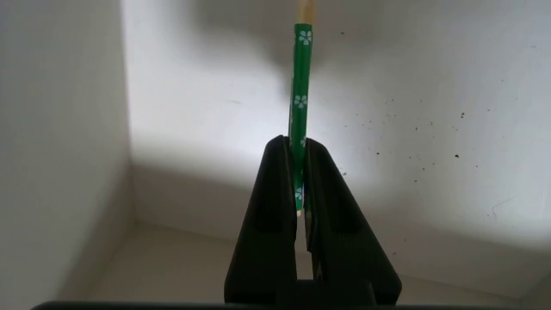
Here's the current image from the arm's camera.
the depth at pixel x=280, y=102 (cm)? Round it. 16 cm
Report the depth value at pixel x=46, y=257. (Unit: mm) 129 mm
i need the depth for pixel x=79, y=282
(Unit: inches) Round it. 6 in
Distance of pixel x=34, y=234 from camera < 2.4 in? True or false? False
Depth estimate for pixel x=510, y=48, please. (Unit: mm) 140 mm
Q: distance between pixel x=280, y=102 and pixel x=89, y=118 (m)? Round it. 0.10 m
